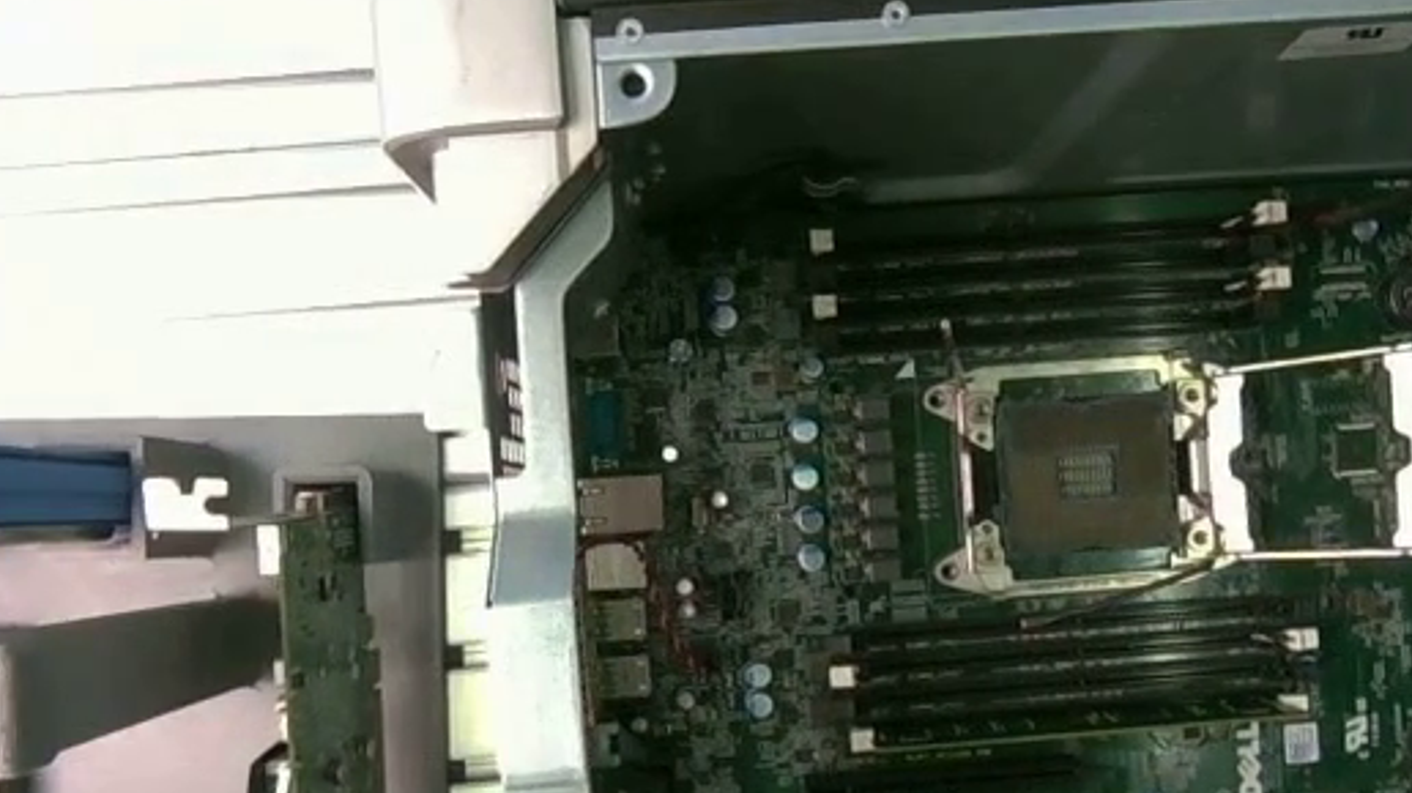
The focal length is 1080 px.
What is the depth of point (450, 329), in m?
0.216
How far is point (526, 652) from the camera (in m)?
0.202
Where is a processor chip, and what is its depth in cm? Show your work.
Pixel: (1087, 463)
Edge pixels: (1001, 478), (1176, 470)
Size in pixels = √((1176 − 1001)² + (478 − 470)²) = 175 px
Physical size ≈ 5.7 cm
Distance from the camera = focal length × physical size ÷ size in pixels = 1080 × 5.7 ÷ 175 = 35.2 cm
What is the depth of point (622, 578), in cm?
32.4
